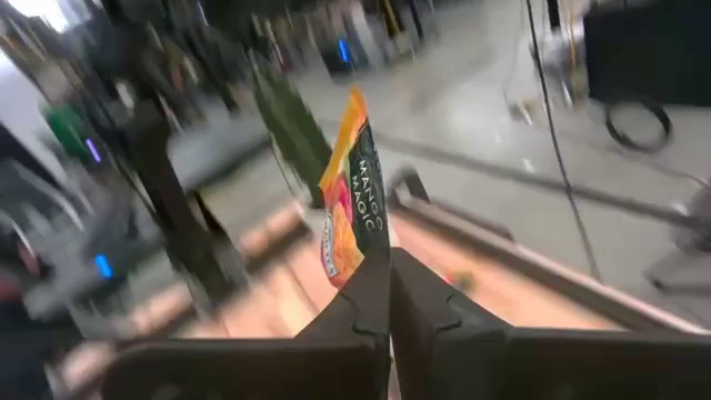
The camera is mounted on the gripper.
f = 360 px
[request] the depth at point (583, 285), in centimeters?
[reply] 42.7 centimeters
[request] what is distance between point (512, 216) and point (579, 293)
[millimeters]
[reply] 1415 millimeters
